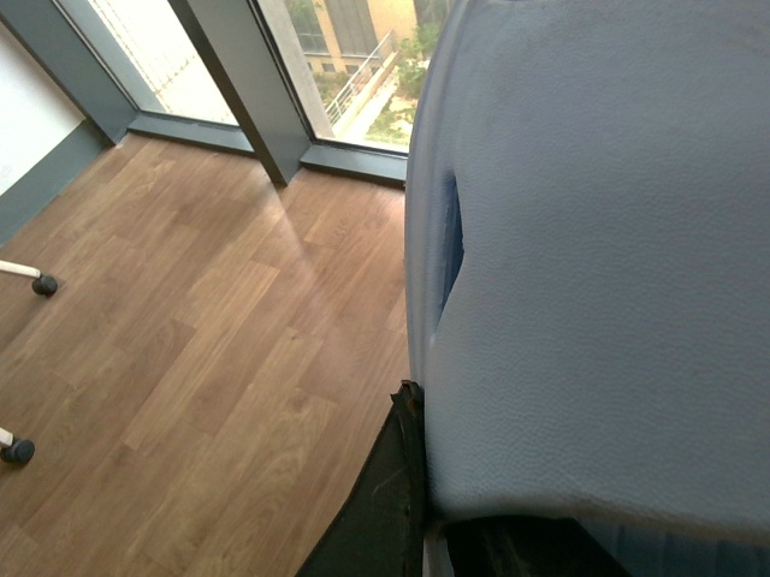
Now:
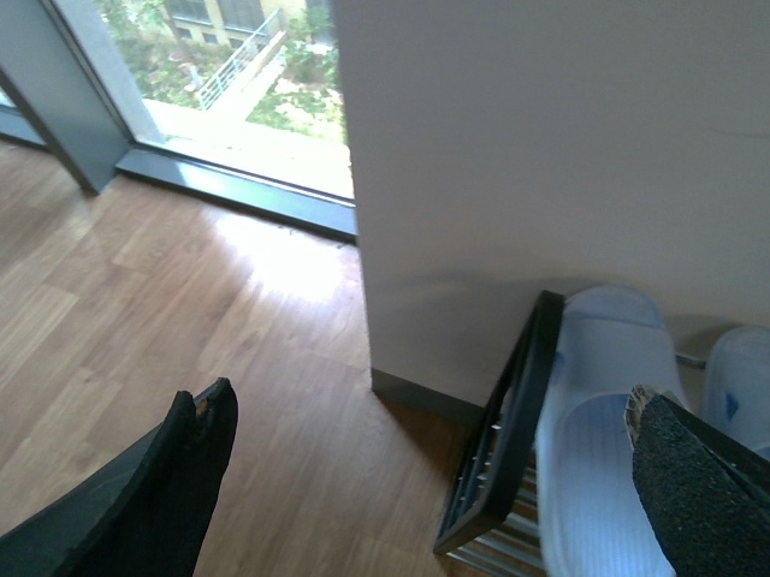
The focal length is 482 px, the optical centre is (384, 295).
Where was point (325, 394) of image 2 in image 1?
hidden
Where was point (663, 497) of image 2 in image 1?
on the gripper
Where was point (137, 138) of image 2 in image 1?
[317, 135]
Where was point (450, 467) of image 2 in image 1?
hidden
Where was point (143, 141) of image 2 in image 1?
[321, 137]
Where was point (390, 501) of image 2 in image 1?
hidden
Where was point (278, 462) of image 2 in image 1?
hidden
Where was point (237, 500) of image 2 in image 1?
hidden
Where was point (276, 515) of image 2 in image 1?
hidden
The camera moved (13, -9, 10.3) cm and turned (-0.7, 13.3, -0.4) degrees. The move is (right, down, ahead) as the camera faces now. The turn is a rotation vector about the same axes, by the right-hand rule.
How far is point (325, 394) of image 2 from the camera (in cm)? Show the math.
Same point in image 1: hidden, so can't triangulate
Depth by eye ≈ 89.7 cm
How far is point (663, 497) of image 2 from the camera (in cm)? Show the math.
Same point in image 1: it moves with the camera, so can't triangulate
Depth by eye ≈ 8.6 cm
